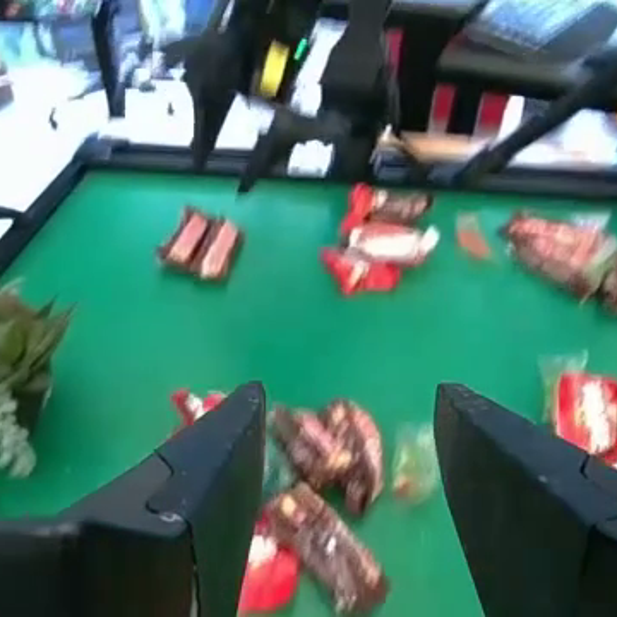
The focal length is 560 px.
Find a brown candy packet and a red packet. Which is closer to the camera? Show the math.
Brown candy packet: pixel (312, 530), depth ≈ 34.3 cm
Red packet: pixel (590, 395), depth ≈ 40.7 cm
Depths: 34.3 < 40.7
Closer to the camera: brown candy packet
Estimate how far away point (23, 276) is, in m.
0.574
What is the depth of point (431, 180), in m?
0.700
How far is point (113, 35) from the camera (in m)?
1.977
